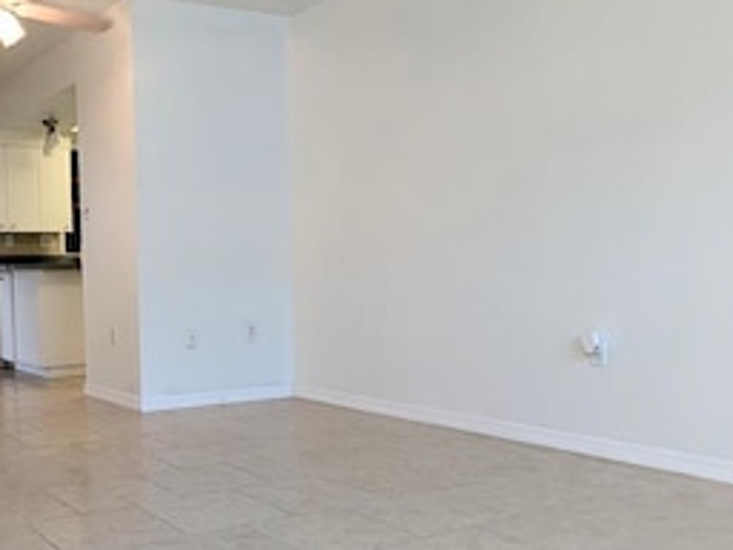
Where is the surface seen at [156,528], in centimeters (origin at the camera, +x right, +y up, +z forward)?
(-67, -82, 273)

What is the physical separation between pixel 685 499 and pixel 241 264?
9.74 feet

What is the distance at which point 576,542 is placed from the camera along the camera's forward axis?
275 centimetres

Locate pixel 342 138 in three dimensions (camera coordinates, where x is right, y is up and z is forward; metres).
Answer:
(-0.17, 0.78, 5.26)

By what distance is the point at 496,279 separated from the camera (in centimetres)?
440

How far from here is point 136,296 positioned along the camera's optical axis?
5.05 meters

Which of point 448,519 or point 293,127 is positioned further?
point 293,127

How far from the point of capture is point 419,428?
458 centimetres

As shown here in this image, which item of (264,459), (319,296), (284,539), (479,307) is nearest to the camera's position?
(284,539)

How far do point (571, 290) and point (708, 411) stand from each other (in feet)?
2.47

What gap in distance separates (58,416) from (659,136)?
334 cm

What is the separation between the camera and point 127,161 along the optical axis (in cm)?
510

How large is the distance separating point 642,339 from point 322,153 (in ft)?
7.50

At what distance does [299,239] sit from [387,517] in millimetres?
2864

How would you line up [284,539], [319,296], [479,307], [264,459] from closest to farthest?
1. [284,539]
2. [264,459]
3. [479,307]
4. [319,296]

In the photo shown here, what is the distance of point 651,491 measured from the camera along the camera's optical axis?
3.41m

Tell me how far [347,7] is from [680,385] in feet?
9.15

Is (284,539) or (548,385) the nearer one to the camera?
(284,539)

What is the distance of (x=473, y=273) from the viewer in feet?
14.8

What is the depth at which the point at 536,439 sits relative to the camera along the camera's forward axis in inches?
165

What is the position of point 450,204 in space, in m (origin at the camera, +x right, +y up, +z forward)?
(0.39, 0.34, 4.62)

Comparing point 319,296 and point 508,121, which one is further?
point 319,296

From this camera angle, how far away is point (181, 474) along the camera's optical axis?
348 cm
